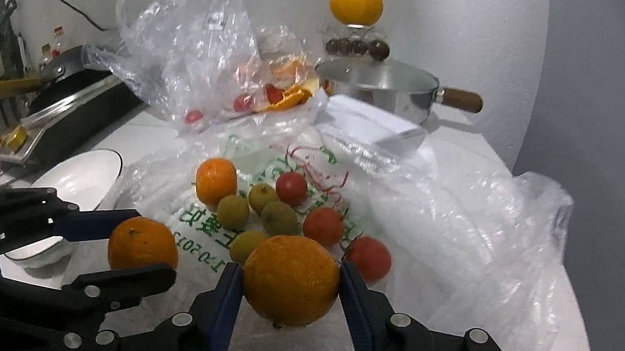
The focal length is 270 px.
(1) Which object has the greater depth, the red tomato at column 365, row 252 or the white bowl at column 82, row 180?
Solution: The white bowl is more distant.
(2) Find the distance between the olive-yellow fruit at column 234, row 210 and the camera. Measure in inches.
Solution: It's roughly 8 inches from the lens.
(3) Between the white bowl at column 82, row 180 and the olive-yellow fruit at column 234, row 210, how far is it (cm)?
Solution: That's roughly 22 centimeters.
